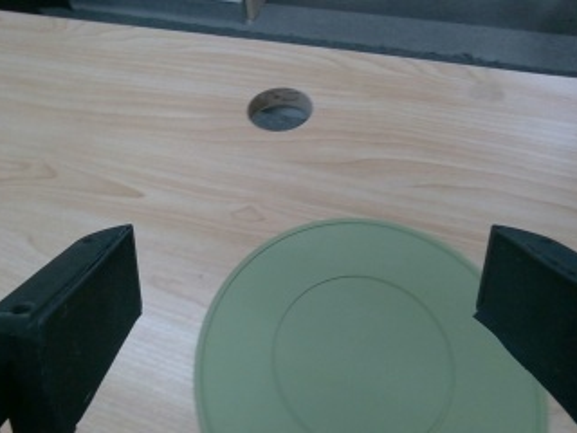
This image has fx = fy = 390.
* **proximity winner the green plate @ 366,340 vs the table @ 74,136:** The green plate
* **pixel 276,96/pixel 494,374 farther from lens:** Pixel 276,96
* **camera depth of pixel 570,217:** 232 mm
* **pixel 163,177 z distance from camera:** 265 mm
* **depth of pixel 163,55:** 348 mm
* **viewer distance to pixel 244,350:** 190 mm
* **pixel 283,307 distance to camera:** 203 mm
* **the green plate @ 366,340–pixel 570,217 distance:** 145 mm
